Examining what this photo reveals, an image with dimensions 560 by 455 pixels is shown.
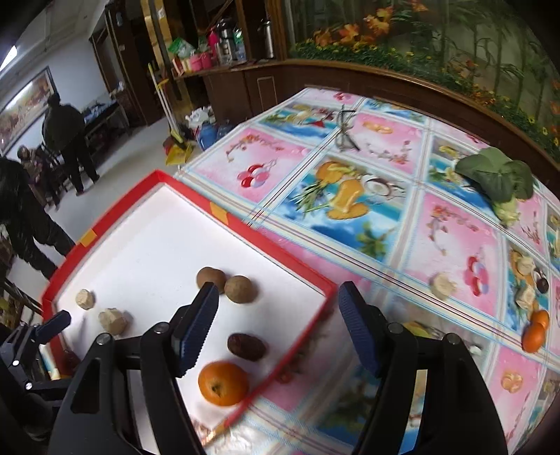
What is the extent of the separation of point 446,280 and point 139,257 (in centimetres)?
29.2

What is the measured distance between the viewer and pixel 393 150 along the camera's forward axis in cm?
26.8

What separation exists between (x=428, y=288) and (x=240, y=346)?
6.22 inches

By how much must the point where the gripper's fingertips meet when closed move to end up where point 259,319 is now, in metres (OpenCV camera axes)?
(-0.015, 0.029, 0.022)

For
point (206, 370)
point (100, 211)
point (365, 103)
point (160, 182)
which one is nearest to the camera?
point (206, 370)

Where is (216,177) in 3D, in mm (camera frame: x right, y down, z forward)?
(-78, -69, 263)

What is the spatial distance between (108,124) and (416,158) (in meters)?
4.195

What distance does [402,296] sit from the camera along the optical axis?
0.149 m

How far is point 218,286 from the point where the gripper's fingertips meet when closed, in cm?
5.2

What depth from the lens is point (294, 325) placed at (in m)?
0.146

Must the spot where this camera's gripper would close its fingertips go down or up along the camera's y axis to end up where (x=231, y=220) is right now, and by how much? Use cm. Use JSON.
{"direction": "up", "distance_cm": 4.6}

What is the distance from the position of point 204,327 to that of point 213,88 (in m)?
1.551

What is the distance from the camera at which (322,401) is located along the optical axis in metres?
0.112

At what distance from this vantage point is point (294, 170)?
25.8 centimetres

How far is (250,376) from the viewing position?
0.125 metres

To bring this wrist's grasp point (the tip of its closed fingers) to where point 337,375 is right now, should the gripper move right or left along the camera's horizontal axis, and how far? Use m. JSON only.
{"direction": "right", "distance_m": 0.041}

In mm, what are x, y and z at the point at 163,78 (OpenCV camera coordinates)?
(-1030, -1376, 1387)

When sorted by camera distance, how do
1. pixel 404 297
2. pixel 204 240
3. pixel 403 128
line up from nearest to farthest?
pixel 404 297
pixel 204 240
pixel 403 128

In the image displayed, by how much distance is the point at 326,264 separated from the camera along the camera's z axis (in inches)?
6.99

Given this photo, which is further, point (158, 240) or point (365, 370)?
point (158, 240)

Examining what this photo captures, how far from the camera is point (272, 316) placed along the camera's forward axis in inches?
5.98

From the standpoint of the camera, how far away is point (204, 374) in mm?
107

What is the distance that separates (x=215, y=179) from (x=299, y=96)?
0.950 ft

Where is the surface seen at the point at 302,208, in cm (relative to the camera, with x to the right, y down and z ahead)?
(2.5, -2.3, 21.9)

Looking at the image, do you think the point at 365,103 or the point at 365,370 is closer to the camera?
the point at 365,370

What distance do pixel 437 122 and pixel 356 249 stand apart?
31.6cm
